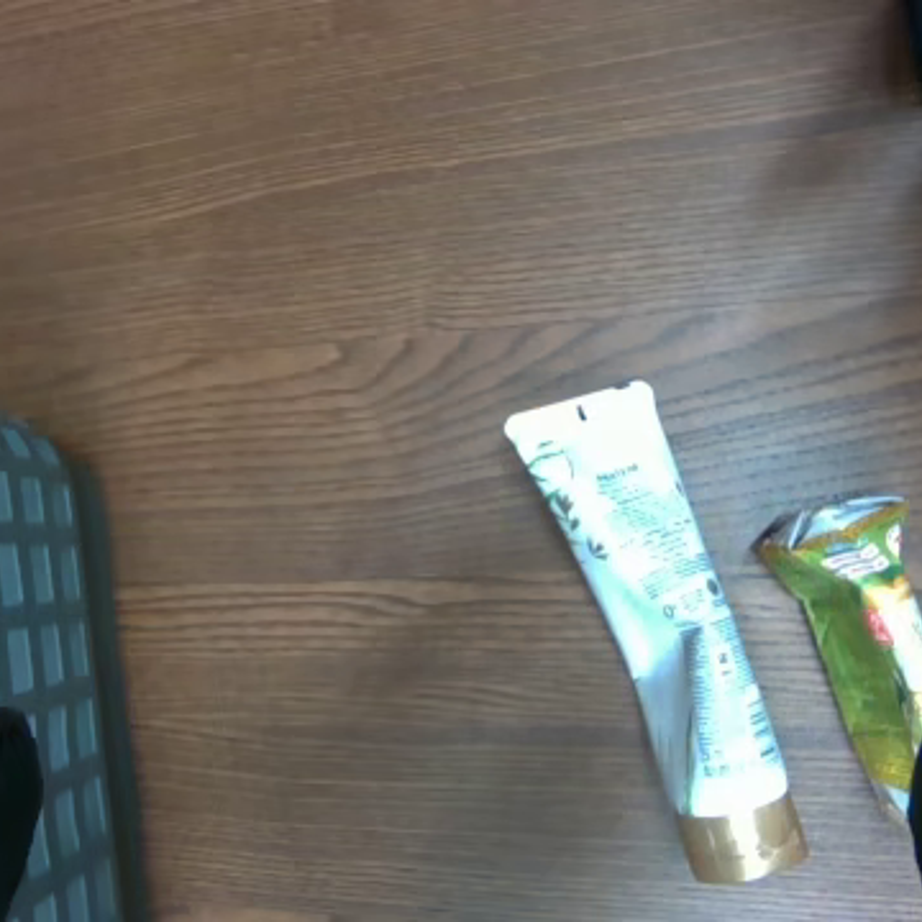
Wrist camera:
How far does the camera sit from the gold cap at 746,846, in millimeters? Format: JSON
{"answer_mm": 325}
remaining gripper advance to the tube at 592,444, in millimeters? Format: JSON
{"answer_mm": 269}
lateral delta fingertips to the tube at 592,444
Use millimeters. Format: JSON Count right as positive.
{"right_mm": 59}
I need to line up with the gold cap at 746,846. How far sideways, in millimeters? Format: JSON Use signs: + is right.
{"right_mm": 112}
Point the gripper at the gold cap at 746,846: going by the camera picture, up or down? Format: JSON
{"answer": "down"}
